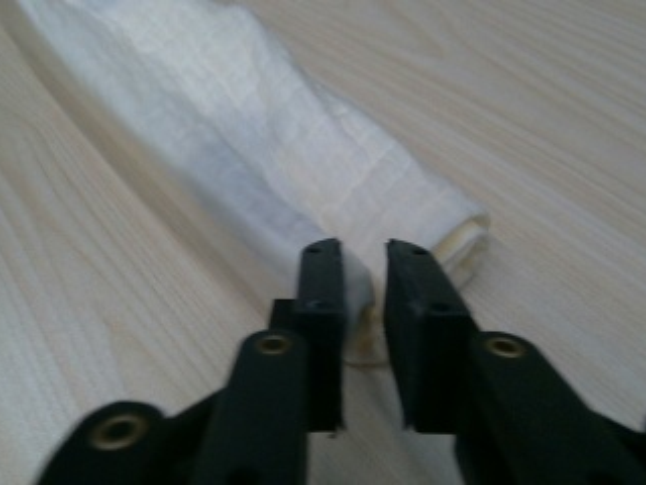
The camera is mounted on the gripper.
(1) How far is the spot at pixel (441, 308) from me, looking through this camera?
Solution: about 7.4 cm
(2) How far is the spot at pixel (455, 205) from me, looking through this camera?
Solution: about 11.7 cm
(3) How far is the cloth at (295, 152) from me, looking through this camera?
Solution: about 13.7 cm
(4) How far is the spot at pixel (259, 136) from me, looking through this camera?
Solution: about 14.4 cm
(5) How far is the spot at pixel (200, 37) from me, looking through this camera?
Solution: about 17.2 cm
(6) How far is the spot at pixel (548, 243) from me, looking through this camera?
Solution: about 14.4 cm
